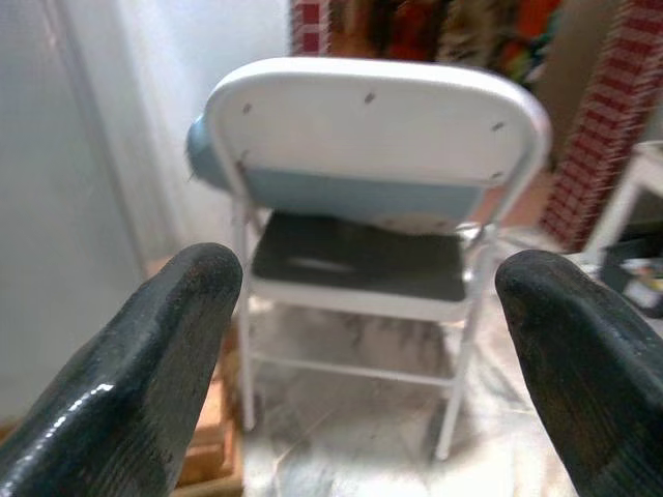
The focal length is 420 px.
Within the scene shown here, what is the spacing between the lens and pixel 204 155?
0.657 metres

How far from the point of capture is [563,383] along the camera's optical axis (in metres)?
0.075

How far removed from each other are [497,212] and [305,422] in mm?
594

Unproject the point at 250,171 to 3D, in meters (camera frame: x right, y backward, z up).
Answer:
(-0.121, -0.653, 0.114)

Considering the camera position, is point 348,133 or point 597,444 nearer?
point 597,444

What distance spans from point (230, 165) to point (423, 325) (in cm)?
73.3

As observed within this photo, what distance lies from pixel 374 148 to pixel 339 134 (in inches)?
1.98

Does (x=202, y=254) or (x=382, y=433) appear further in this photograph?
(x=382, y=433)

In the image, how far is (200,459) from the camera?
782mm

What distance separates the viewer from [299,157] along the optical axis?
23.14 inches

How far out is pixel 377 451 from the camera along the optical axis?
0.868 meters

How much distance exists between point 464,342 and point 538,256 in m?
0.707

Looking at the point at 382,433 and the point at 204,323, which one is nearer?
the point at 204,323

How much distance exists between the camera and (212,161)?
25.69 inches

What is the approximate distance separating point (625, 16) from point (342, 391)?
4.361 ft

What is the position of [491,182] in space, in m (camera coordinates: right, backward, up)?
(0.231, -0.584, 0.087)

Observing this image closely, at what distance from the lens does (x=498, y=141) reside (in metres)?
0.500

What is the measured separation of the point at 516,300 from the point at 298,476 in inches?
34.25

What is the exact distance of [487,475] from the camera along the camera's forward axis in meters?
0.846

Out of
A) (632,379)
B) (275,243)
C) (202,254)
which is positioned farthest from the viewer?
(275,243)

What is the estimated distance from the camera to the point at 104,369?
5.7cm

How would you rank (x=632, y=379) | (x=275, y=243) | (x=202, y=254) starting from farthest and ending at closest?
(x=275, y=243)
(x=202, y=254)
(x=632, y=379)

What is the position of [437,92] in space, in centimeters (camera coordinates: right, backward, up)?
(12.0, -45.3, 16.5)
